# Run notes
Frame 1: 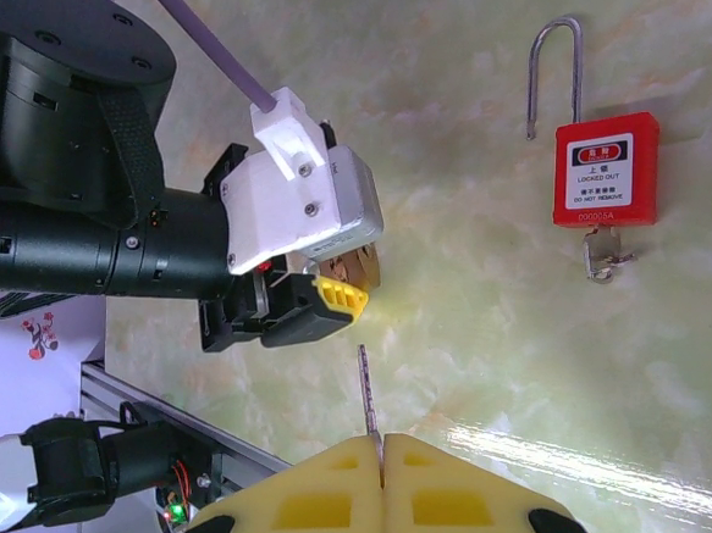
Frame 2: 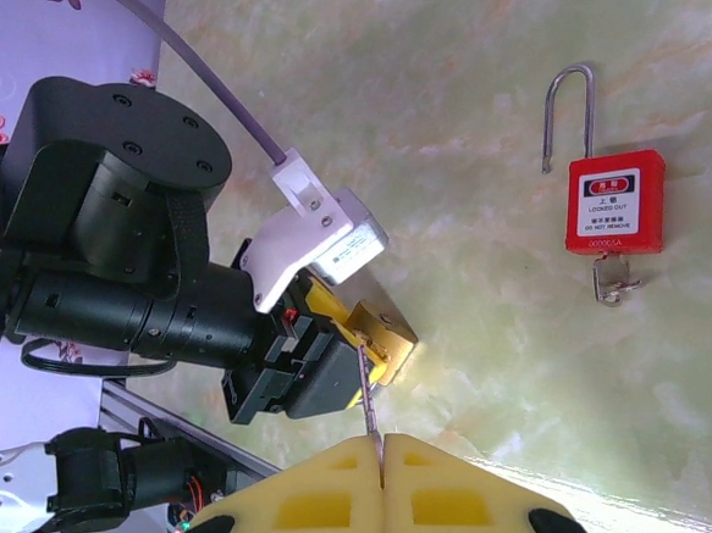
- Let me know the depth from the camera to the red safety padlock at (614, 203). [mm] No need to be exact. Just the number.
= 215
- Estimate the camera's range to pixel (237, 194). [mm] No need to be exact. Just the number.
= 512
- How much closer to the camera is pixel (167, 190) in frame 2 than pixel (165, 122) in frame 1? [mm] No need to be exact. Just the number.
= 380
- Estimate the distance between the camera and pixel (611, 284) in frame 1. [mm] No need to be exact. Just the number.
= 215
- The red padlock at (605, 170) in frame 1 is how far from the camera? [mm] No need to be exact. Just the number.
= 199
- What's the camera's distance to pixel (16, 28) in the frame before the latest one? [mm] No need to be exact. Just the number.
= 141
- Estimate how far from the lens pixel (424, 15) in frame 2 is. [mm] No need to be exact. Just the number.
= 344
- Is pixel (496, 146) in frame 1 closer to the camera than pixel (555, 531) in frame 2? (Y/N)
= N
